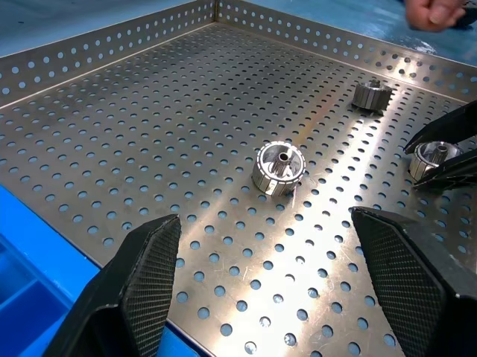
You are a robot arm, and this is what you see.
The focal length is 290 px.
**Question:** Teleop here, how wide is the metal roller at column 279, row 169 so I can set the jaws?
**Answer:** 3.9 centimetres.

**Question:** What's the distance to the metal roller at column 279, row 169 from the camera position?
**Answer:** 23.8 centimetres.

